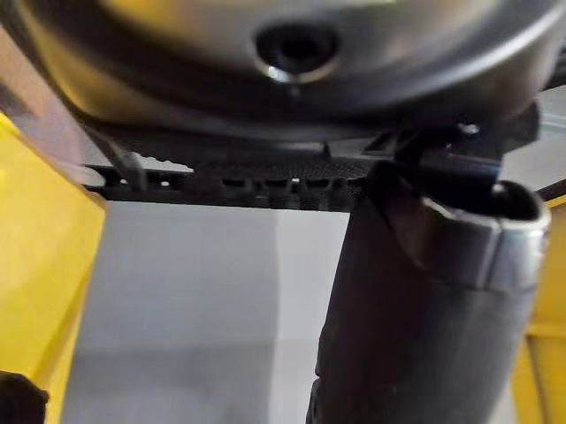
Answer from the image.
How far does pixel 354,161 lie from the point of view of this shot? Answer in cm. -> 6.4 centimetres
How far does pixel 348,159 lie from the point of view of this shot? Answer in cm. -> 6.3 centimetres
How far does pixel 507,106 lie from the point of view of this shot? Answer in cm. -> 4.6 centimetres
